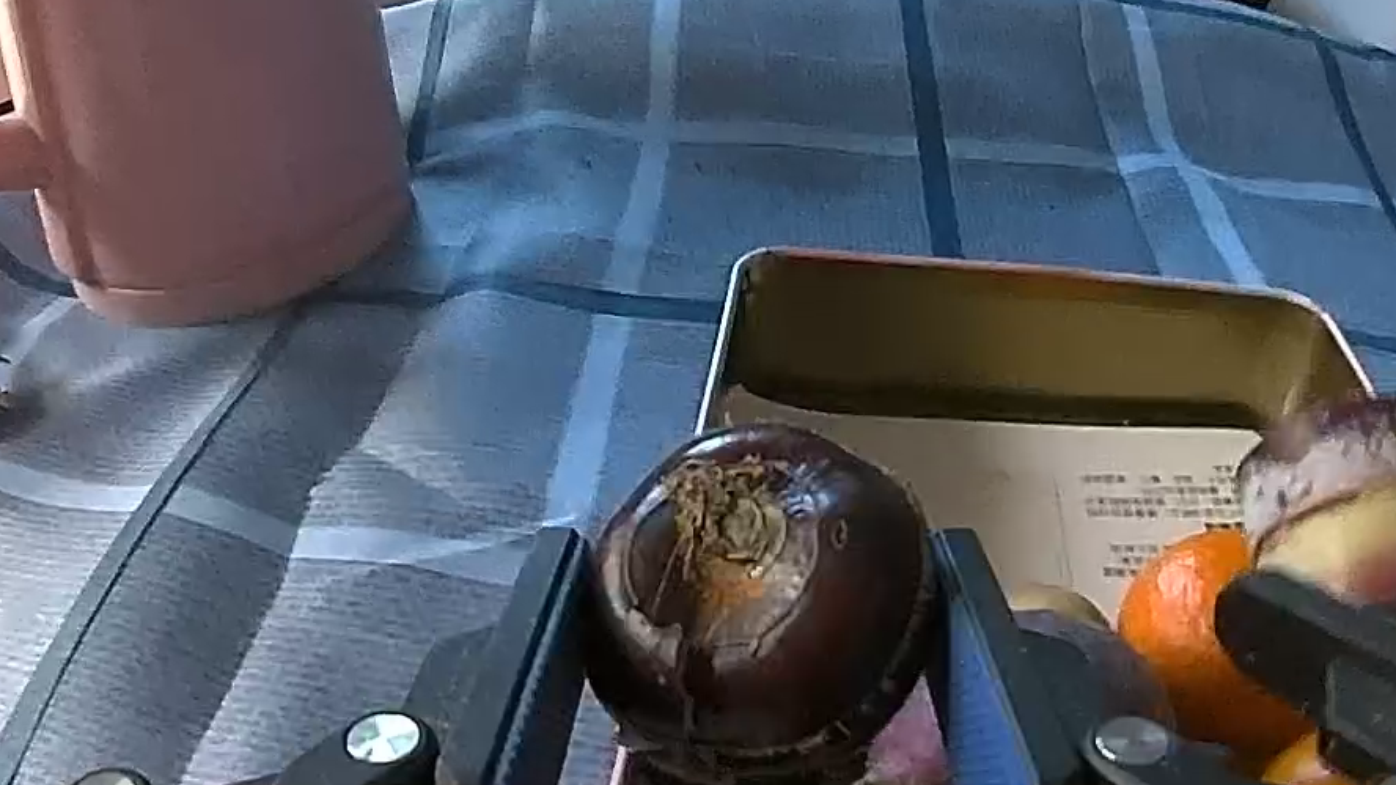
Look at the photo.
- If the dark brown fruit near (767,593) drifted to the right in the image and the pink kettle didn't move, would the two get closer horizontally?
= no
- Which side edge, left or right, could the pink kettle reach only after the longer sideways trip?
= right
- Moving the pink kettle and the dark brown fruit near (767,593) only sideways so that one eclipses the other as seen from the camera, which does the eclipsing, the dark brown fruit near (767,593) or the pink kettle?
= the dark brown fruit
